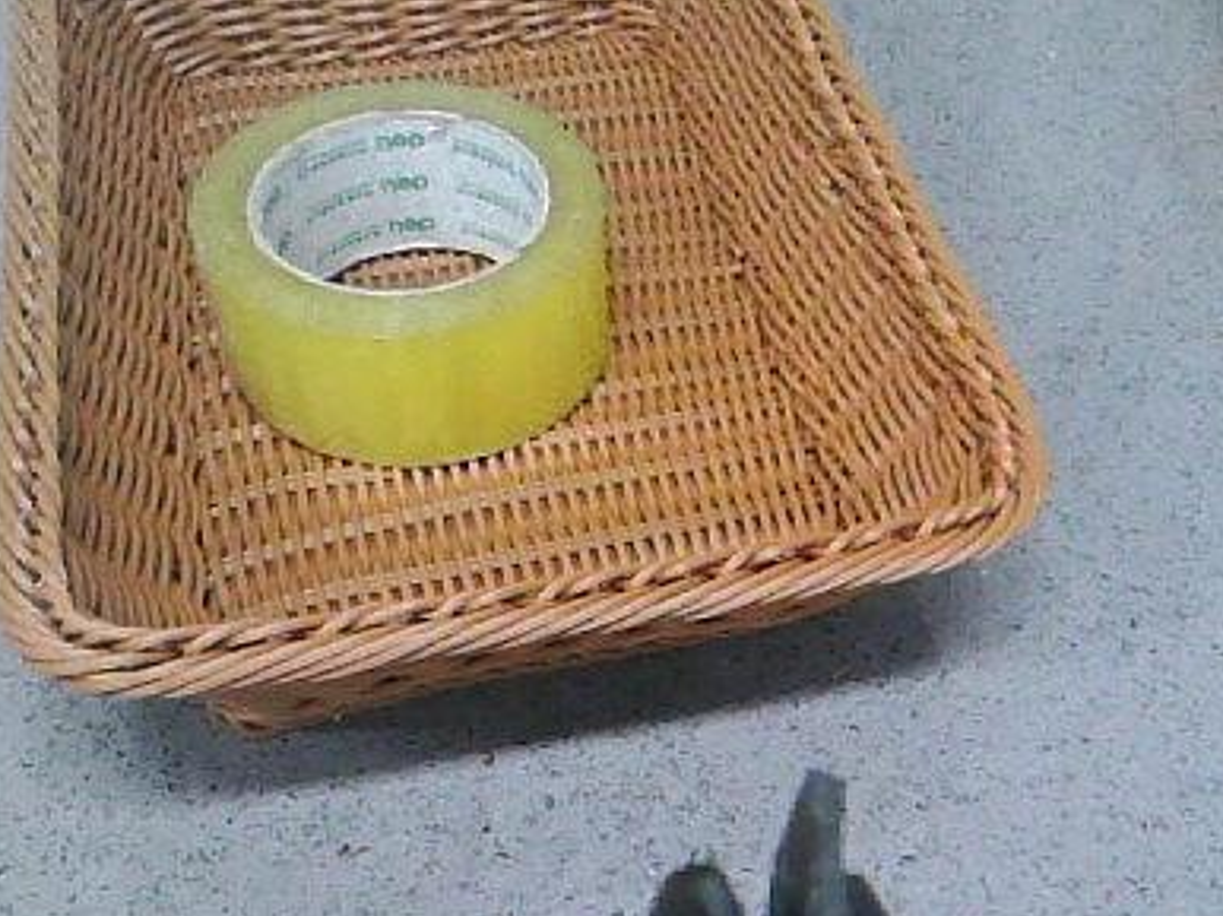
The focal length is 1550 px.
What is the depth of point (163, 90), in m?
0.529
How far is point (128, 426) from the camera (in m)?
0.409
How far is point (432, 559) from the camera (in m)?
0.416
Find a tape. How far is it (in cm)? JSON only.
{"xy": [353, 175], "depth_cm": 45.7}
